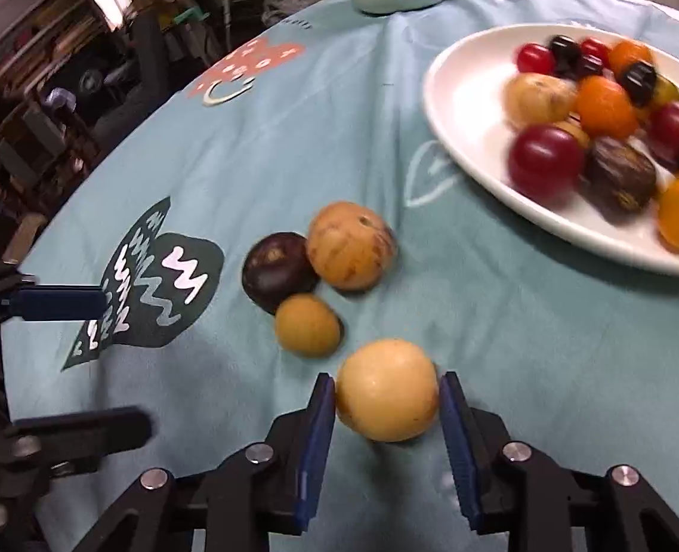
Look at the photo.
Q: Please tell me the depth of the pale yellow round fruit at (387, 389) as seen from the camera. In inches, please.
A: 4.5 inches
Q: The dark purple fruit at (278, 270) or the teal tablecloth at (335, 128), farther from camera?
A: the teal tablecloth
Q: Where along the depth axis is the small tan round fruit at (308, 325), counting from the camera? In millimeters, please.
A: 152 millimeters
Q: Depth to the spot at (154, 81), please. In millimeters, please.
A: 1621 millimeters
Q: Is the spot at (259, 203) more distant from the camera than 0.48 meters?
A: no
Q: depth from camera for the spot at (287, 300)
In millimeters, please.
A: 165 millimeters
